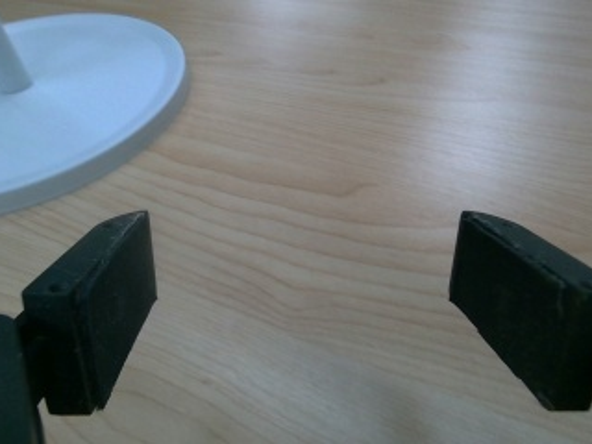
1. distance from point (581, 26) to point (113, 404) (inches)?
I get 14.6 inches.
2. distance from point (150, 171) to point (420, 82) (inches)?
I get 6.7 inches.
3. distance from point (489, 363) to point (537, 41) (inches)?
I get 9.8 inches.
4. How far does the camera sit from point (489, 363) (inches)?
About 5.3 inches from the camera.
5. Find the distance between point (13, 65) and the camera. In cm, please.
I'd say 22.7 centimeters.
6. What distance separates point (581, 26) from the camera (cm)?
Roughly 29.6 centimeters from the viewpoint.
